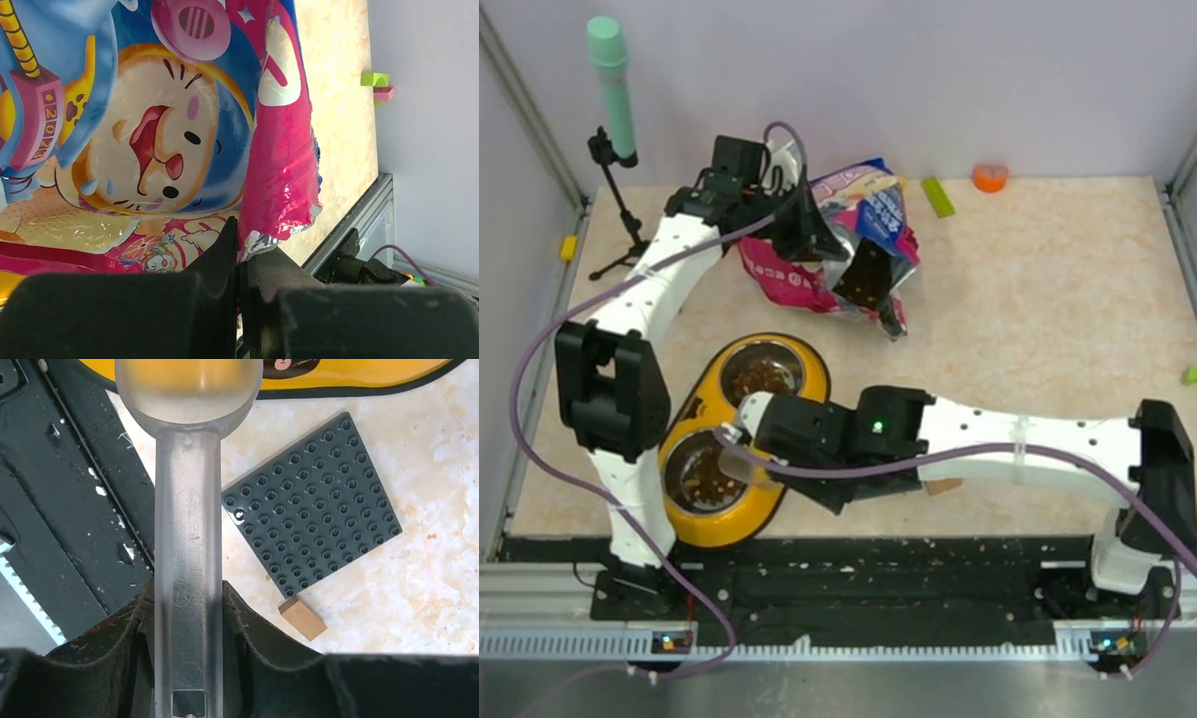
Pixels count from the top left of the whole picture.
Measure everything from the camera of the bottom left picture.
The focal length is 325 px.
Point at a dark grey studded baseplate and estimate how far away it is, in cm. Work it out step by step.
Location: (310, 516)
Opposite edges: (251, 548), (375, 469)
Apparent size = sqrt((375 - 251)^2 + (548 - 469)^2) = 147 px
Actual size: about 12.6 cm
Distance = focal length * actual size / apparent size = 325 * 12.6 / 147 = 27.9 cm
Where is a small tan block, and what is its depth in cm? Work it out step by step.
Location: (302, 618)
Opposite edges: (293, 627), (312, 608)
Apparent size = sqrt((312 - 293)^2 + (627 - 608)^2) = 27 px
Actual size: about 2.7 cm
Distance = focal length * actual size / apparent size = 325 * 2.7 / 27 = 32.5 cm
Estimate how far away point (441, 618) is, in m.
0.355
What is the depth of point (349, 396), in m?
0.262
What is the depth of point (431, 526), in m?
0.312
